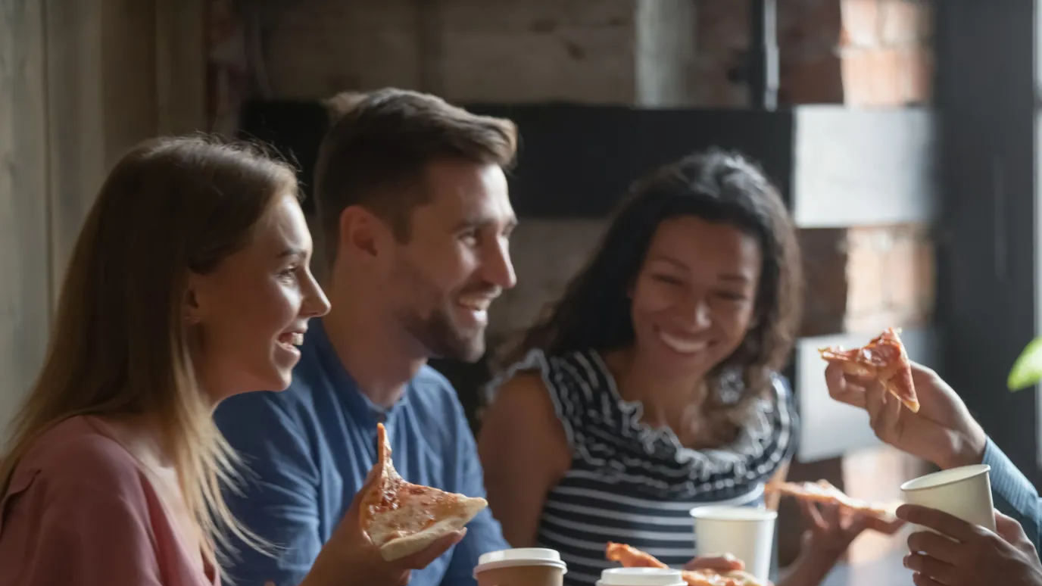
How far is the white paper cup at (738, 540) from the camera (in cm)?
392.1
